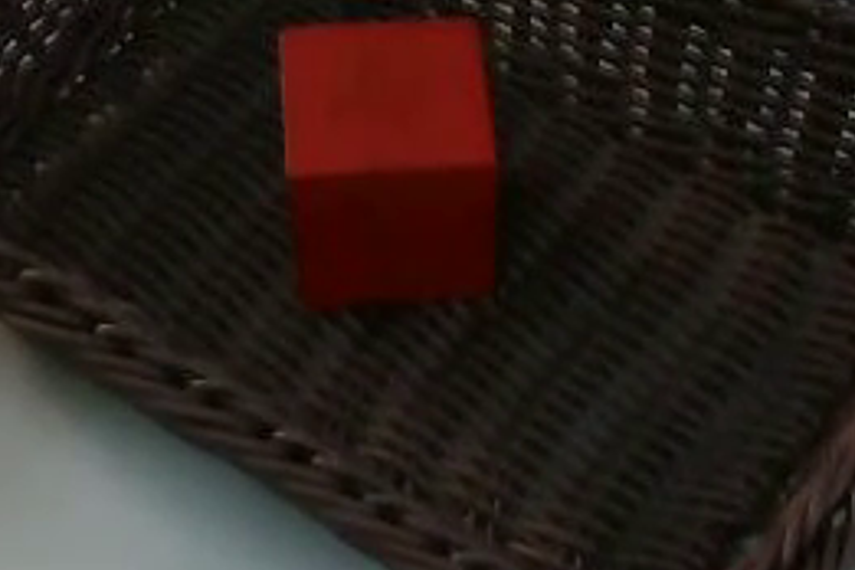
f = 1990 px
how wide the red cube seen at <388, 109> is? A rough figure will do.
5 cm
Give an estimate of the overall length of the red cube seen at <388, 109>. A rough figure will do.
7 cm
